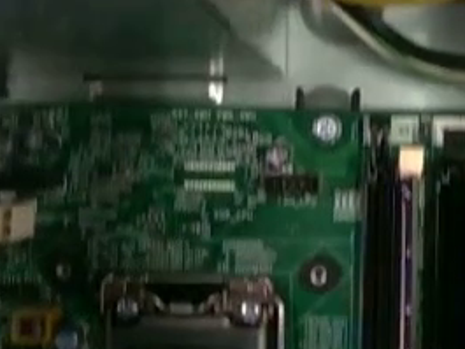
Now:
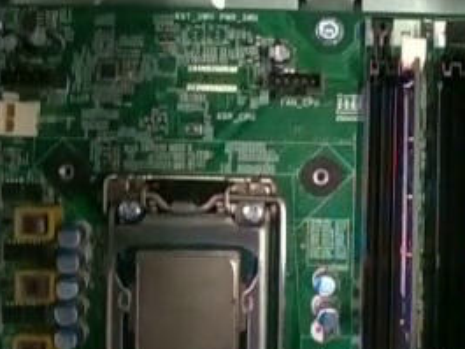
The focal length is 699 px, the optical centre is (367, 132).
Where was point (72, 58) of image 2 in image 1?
[69, 157]
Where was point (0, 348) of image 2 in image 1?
out of view
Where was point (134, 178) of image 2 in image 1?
[131, 279]
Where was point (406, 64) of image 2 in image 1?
[403, 173]
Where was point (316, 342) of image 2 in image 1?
out of view
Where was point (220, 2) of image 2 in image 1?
[217, 95]
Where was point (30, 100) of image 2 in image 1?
[27, 199]
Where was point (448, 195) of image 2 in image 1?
[446, 297]
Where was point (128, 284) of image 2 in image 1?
out of view
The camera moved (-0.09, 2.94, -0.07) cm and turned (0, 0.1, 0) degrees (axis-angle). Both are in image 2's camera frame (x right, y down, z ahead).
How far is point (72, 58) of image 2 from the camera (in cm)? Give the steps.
Same point in image 1: (69, 157)
Lens distortion: small
Corrected for the turn = (69, 157) rotated by (0, -0.1, 0) degrees = (68, 157)
Disparity in y = 157 - 58 = 99 px
Pixels from centre = 157 - 132 = 25 px
Depth = (focal length * move down - pixels from centre * move ahead) / disparity = (699 * 2.94 - 25 * (-0.07)) / 99 = (2055.06 - (-1.75)) / 99 = 2056.81 / 99 = 20.8 cm
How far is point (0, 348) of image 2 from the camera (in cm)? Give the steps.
Same point in image 1: out of view, so can't triangulate
Depth: about 20.4 cm
